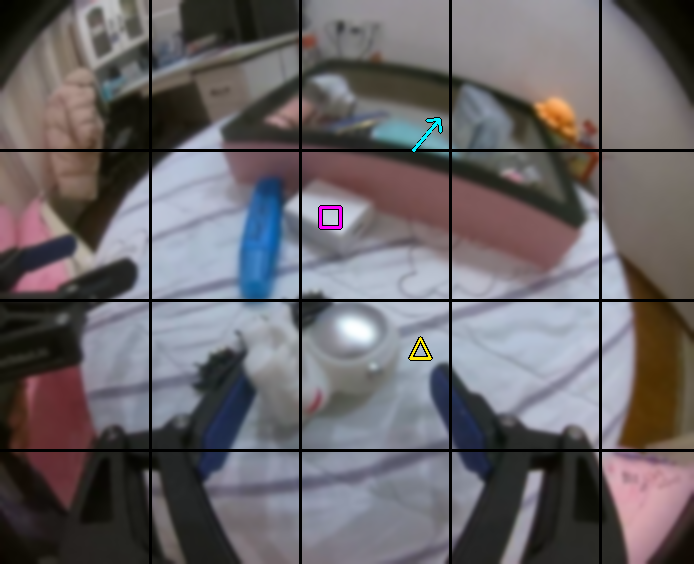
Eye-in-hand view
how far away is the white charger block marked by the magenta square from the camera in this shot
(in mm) 162 mm, roughly.
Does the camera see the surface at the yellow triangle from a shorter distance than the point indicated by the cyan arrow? Yes
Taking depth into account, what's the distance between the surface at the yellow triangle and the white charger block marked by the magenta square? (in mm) I get 95 mm.
